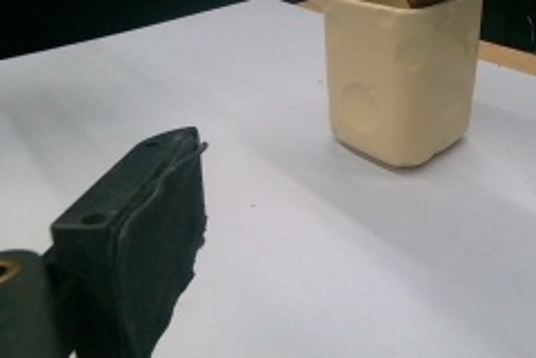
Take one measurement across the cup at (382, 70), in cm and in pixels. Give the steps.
Physical span ~ 9.5 cm
Edge pixels: (328, 70), (474, 70)
Apparent span = 474 - 328 = 146 px
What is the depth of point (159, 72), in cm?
48.4
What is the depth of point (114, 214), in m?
0.067
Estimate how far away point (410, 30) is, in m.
0.271
